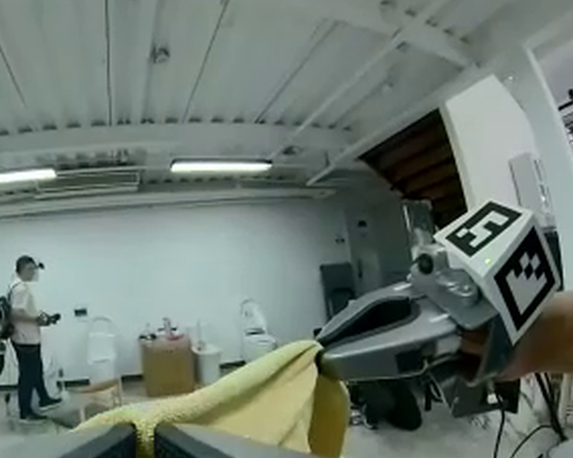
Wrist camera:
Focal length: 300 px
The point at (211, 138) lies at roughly 133.2 in from the camera.
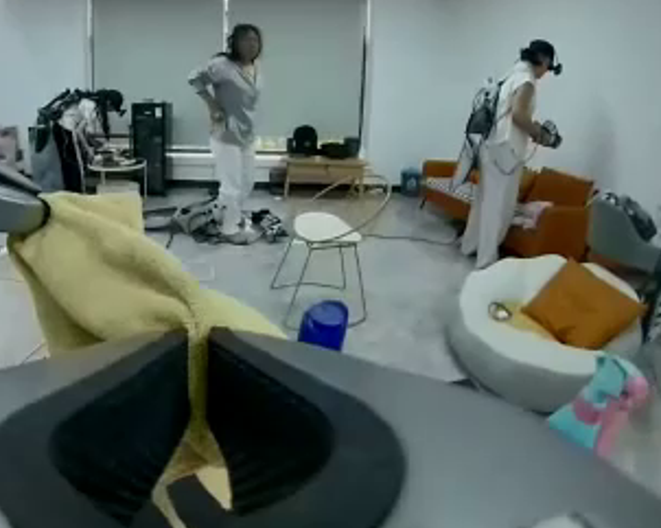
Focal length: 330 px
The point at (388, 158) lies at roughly 177.1 in from the camera.
